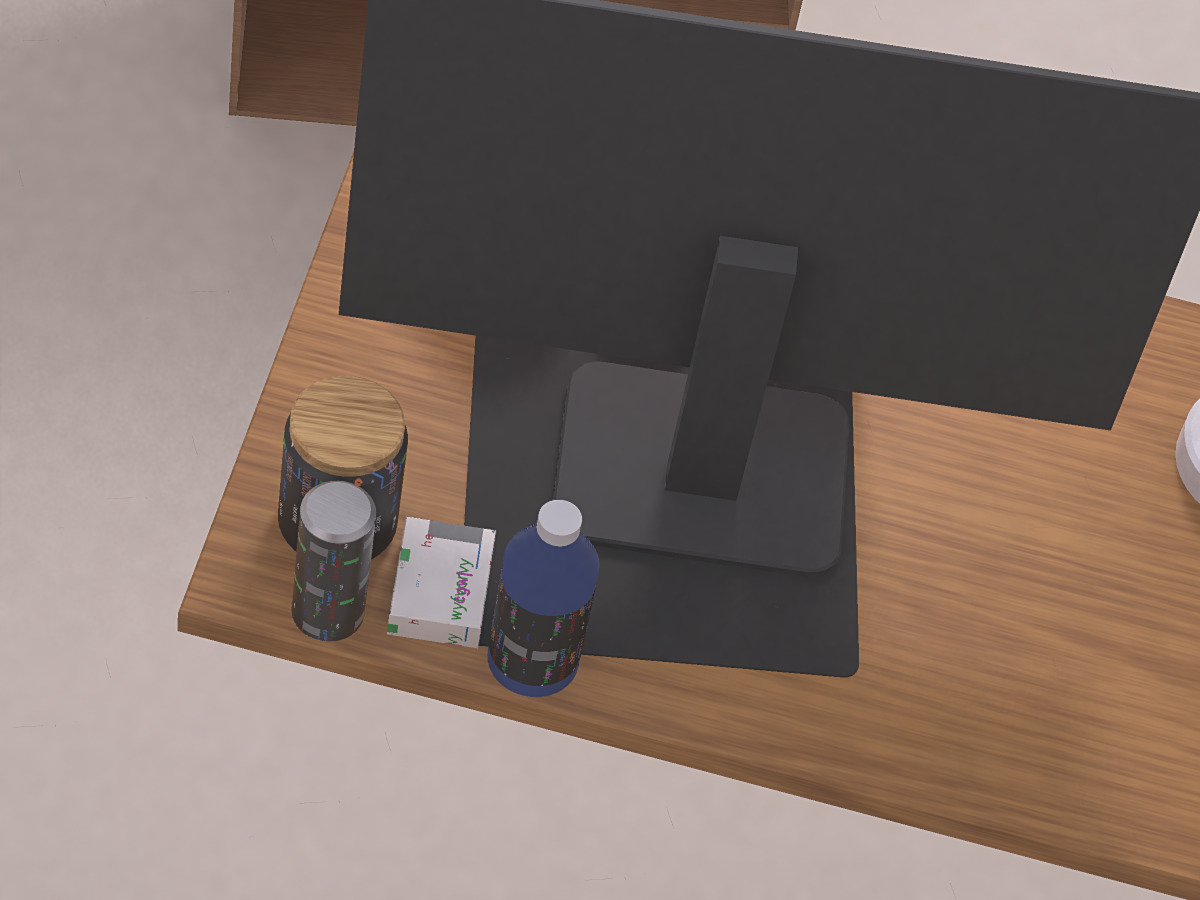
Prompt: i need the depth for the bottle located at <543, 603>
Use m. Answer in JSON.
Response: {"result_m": 2.35}

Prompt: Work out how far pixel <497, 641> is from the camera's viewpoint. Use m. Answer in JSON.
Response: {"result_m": 2.42}

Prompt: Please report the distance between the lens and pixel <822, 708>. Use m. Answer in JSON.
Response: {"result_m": 2.47}

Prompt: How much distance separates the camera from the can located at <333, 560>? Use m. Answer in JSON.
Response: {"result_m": 2.37}

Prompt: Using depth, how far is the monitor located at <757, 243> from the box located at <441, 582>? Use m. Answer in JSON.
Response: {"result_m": 0.35}

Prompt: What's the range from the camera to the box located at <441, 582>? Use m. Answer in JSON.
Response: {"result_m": 2.46}

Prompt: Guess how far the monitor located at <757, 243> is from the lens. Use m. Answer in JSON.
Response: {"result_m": 2.36}

